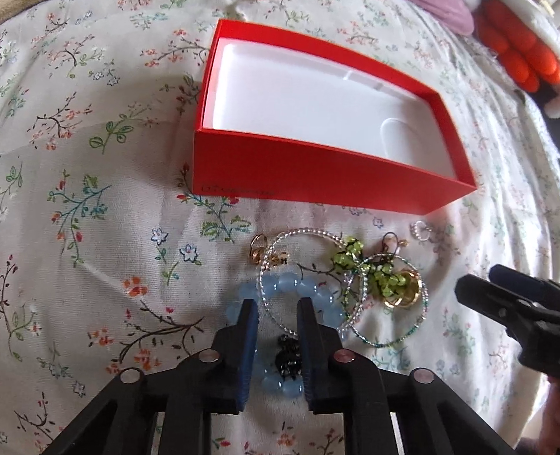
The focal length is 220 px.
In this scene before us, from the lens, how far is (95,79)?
0.131 m

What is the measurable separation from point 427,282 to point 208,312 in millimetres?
157

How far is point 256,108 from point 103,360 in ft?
0.510

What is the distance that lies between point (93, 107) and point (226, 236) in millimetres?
134

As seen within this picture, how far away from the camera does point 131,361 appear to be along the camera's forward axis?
10.2 centimetres

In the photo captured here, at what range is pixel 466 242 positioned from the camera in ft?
0.642

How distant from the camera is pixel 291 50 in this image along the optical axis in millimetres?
140

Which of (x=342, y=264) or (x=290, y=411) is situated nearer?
(x=290, y=411)

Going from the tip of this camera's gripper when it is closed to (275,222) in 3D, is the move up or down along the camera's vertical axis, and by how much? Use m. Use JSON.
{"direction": "up", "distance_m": 0.042}

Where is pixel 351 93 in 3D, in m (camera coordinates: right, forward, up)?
(0.049, 0.151, 0.096)

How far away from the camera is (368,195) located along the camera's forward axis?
151mm

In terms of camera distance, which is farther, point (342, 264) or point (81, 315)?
point (342, 264)

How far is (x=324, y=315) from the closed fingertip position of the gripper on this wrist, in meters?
0.030

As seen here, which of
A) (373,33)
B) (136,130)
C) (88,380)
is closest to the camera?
(88,380)

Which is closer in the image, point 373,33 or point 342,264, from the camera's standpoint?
point 342,264

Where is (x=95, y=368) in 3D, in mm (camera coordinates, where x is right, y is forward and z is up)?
(-96, 94, -69)

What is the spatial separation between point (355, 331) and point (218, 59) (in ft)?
0.593

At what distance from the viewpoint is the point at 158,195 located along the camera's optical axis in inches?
5.10

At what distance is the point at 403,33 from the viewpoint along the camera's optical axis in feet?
0.847

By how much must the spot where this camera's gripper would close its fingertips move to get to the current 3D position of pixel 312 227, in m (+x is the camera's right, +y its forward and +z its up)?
(0.020, 0.023, 0.039)

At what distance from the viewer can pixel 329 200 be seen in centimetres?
15.6

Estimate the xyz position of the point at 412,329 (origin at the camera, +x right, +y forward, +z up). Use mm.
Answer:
(94, 156, -67)

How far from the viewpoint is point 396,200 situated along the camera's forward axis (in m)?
0.157

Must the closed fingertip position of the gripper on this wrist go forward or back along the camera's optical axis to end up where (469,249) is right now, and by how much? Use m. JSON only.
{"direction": "forward", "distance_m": 0.064}

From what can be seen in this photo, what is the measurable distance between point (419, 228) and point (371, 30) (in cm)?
26.6

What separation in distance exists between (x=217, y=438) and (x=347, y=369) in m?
0.093

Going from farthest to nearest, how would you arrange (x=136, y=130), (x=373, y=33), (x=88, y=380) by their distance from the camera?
(x=373, y=33), (x=136, y=130), (x=88, y=380)
